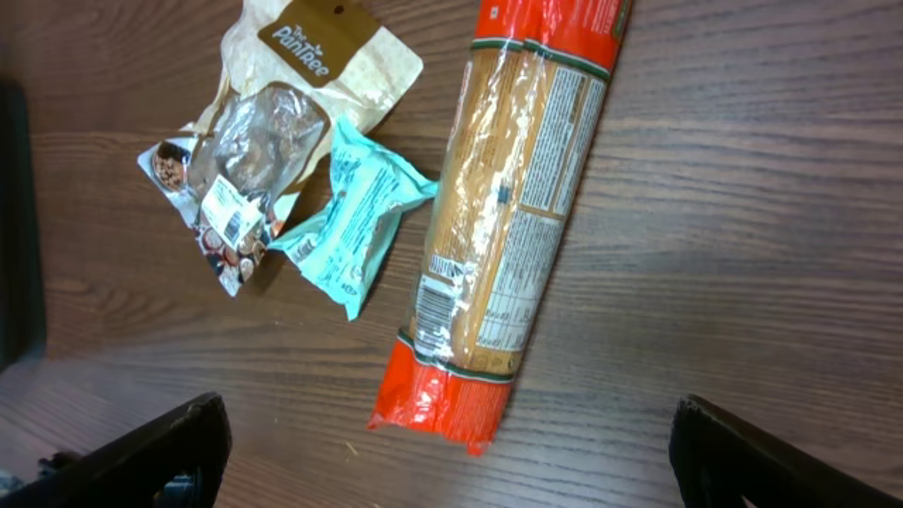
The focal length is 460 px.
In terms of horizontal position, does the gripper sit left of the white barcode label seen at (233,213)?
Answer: No.
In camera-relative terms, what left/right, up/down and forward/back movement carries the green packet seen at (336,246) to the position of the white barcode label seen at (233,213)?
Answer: Left 9.0 cm, up 2.6 cm and forward 4.0 cm.
